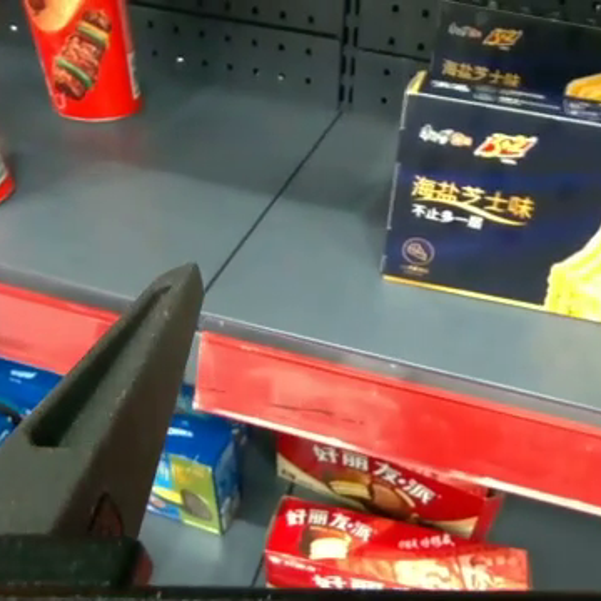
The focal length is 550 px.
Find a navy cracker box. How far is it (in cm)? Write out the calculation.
Position in the image: (563, 192)
Edge pixels: (561, 312), (594, 103)
Size in the image = √((594 - 561)² + (312 - 103)²) = 212 px
Real size ≈ 11.2 cm
Distance from the camera = focal length × real size / size in the image = 550 × 11.2 / 212 = 29.1 cm
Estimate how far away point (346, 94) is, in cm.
49.0
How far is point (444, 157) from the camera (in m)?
0.27
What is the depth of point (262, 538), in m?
0.62
